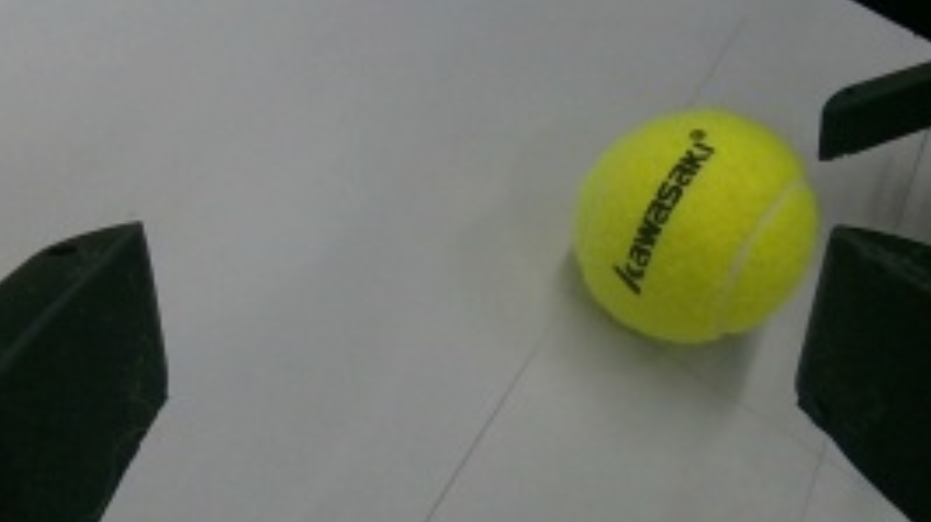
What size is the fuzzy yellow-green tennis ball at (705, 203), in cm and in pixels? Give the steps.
True span: about 6.4 cm
Edges: (642, 332), (748, 119)
Span in the image = sqrt((748 - 642)^2 + (332 - 119)^2) = 238 px
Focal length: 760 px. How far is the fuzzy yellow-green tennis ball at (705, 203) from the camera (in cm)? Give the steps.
Distance = focal length * true span / span in the image = 760 * 6.4 / 238 = 20.4 cm
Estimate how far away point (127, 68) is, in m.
0.248
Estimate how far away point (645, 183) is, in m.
0.200
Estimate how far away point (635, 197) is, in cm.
20.1
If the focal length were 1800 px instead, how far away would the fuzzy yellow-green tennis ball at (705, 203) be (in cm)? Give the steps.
Distance = focal length * true span / span in the image = 1800 * 6.4 / 238 = 48.4 cm
